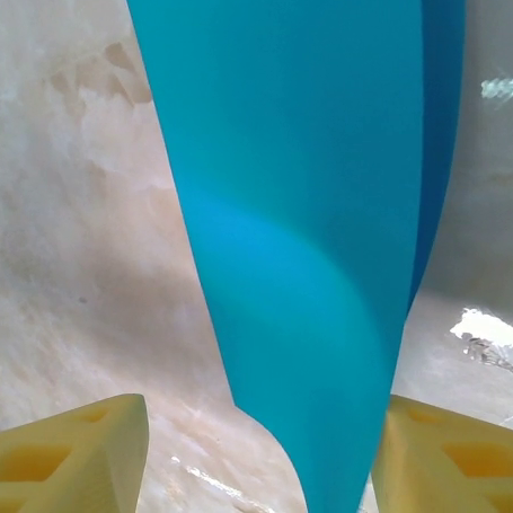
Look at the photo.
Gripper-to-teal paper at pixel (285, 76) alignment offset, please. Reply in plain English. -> You'd go 1 centimeter to the right and 6 centimeters up.
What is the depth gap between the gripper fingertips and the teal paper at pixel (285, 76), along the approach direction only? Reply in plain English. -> 5 centimeters in the pointing direction.
